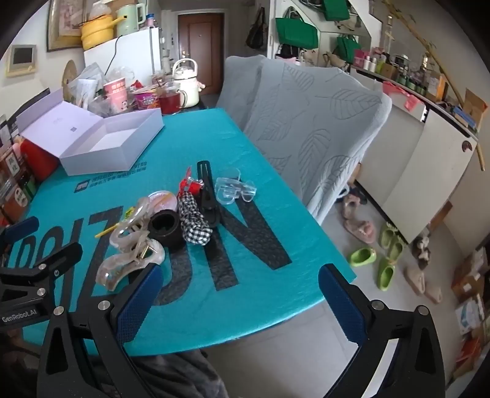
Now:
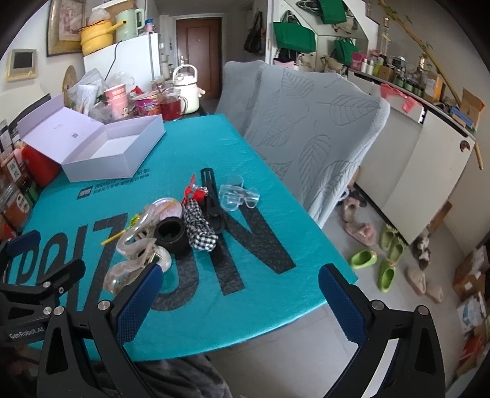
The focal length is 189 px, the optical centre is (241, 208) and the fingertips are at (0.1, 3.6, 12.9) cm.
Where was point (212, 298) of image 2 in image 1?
[205, 293]
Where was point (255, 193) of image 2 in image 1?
[252, 186]
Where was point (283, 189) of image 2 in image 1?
[281, 183]
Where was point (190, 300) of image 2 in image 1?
[183, 295]
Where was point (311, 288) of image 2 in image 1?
[307, 284]
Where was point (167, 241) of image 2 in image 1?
[160, 234]
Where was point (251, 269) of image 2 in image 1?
[245, 264]
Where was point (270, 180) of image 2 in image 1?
[268, 174]
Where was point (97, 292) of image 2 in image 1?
[90, 286]
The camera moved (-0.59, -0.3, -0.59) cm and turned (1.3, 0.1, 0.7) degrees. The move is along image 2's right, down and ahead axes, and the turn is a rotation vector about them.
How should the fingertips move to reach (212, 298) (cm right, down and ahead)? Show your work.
Same point in image 1: (205, 293)
Lens distortion: small
Without the rotation = (205, 293) rotated by (-1.3, -0.1, -0.7) degrees = (205, 299)
Shift in x = 205 - 212 = -7 px, too small to triangulate
Depth ≈ 18.1 cm
Right of the camera ≈ -2.9 cm
Down from the camera ≈ 9.4 cm
Offset = (right, down, depth) - fingertips = (-2.9, 9.4, 18.1) - (0.1, 3.6, 12.9) = (-3.0, 5.8, 5.2) cm
Between the fingers? no
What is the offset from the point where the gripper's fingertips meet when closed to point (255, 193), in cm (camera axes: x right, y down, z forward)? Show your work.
Same point in image 1: (252, 186)
Lens distortion: small
Without the rotation = (252, 186) rotated by (-1.3, -0.1, -0.7) degrees = (251, 190)
Shift in x = 251 - 255 = -4 px, too small to triangulate
Depth ≈ 28.3 cm
Right of the camera ≈ 2.2 cm
Down from the camera ≈ -2.4 cm
Offset = (right, down, depth) - fingertips = (2.2, -2.4, 28.3) - (0.1, 3.6, 12.9) = (2.1, -6.0, 15.4) cm
Between the fingers? no
